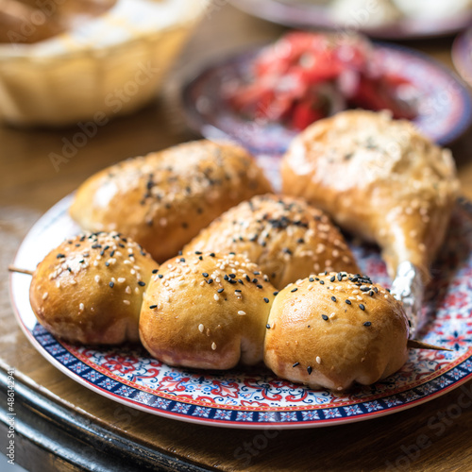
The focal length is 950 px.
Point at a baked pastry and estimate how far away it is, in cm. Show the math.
Location: (168, 194)
Opposite edges: (74, 217), (261, 170)
Size in the image = √((261 - 74)² + (217 - 170)²) = 193 px
True size ≈ 10.4 cm
Distance from the camera = focal length · true size / size in the image = 950 · 10.4 / 193 = 51.2 cm
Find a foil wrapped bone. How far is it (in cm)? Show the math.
Location: (410, 295)
Opposite edges: (403, 261), (415, 335)
Size in the image = √((415 - 403)² + (335 - 261)²) = 75 px
True size ≈ 3.6 cm
Distance from the camera = focal length · true size / size in the image = 950 · 3.6 / 75 = 45.6 cm
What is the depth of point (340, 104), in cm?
68.0
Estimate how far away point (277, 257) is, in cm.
46.9
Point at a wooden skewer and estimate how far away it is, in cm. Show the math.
Location: (425, 345)
Opposite edges: (407, 343), (452, 350)
Size in the image = √((452 - 407)² + (350 - 343)²) = 46 px
True size ≈ 2.1 cm
Distance from the camera = focal length · true size / size in the image = 950 · 2.1 / 46 = 43.4 cm
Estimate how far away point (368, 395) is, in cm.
40.8
